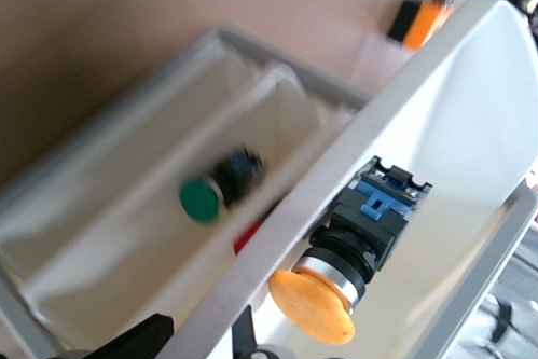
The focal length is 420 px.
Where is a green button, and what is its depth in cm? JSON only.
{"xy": [198, 199], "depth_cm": 32.4}
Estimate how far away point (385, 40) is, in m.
0.763
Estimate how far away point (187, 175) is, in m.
0.324
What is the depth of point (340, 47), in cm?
62.7
